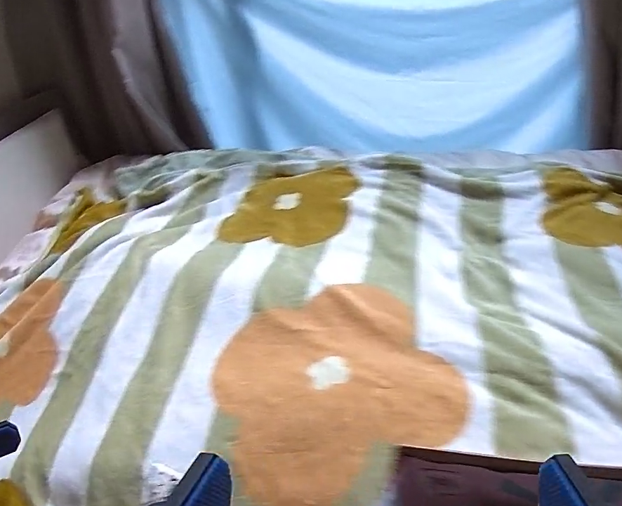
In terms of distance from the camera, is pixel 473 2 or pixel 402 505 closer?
pixel 402 505

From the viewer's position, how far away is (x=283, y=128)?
3.986 feet

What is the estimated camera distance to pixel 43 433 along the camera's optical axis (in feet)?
1.458

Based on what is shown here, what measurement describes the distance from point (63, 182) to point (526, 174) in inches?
43.38

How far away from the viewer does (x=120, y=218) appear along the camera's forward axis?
2.608 feet

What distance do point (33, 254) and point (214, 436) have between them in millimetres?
657

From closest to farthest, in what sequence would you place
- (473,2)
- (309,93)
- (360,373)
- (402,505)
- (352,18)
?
(402,505), (360,373), (473,2), (352,18), (309,93)

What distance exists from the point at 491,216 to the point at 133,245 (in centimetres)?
59.5

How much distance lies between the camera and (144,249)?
27.07 inches

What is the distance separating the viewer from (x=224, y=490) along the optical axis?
0.336ft

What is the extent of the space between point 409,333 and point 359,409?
4.50 inches

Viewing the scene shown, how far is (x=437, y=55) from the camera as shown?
3.224 ft

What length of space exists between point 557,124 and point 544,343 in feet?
2.641

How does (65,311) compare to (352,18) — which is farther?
(352,18)

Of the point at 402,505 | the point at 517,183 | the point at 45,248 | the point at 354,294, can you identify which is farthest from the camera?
the point at 45,248

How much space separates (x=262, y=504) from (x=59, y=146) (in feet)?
3.574

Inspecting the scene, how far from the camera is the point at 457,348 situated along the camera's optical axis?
419mm

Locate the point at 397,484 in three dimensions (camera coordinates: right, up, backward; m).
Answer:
(0.047, -0.131, -0.217)

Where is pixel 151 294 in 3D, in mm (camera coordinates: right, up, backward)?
(-234, -51, -602)

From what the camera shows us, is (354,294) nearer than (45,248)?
Yes

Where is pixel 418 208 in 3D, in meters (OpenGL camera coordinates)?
(0.174, 0.077, -0.699)

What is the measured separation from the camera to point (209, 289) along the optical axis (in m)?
0.591

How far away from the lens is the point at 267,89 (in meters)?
1.165
